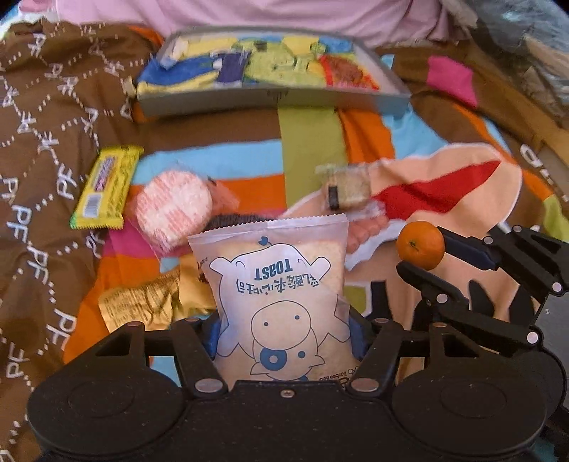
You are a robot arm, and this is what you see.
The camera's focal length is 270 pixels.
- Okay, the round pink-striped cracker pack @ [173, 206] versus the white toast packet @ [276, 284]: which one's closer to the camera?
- The white toast packet
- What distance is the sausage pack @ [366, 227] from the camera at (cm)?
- Approximately 23.3 cm
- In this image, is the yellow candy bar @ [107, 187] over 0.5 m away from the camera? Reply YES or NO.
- NO
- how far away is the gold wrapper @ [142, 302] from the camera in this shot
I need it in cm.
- Approximately 18.1 cm
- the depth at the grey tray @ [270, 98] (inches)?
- Approximately 10.8 in
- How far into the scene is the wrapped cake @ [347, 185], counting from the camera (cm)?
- Approximately 25.0 cm
